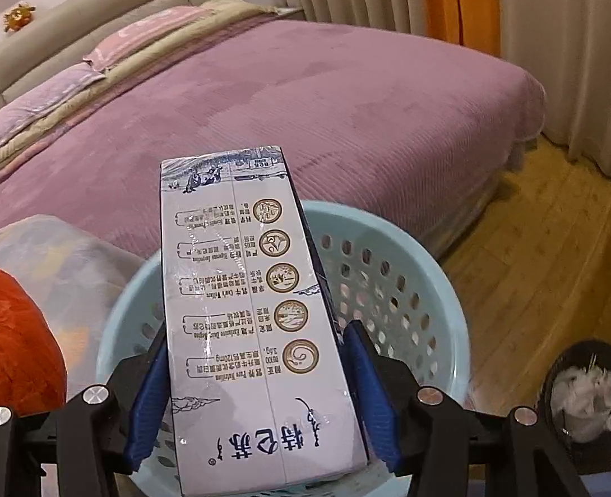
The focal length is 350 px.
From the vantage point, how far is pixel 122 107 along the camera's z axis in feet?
3.91

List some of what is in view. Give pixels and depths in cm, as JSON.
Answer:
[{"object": "basket", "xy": [406, 285], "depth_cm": 28.1}, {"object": "purple cover", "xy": [322, 105], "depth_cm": 79.1}]

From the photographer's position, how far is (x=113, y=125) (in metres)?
1.07

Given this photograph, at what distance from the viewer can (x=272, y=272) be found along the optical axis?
0.12m

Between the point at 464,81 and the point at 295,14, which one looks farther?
the point at 295,14

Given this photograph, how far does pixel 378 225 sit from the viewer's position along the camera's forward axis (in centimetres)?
28.9

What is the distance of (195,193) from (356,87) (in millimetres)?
817

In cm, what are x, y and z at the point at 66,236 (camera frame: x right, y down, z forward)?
(-28.2, -1.4, 34.1)

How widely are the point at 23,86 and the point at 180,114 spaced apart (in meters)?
1.43

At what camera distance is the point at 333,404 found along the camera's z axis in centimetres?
9.5

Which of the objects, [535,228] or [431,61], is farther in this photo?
[535,228]

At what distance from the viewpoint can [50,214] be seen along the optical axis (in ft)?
2.54

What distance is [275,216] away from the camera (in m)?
0.13

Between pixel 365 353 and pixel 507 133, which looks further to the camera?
pixel 507 133

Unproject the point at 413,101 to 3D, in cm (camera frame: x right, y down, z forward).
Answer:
(26.1, -34.0, 73.7)

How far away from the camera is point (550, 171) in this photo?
1214mm

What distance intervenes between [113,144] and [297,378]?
1109 millimetres

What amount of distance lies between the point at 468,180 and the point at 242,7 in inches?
59.98
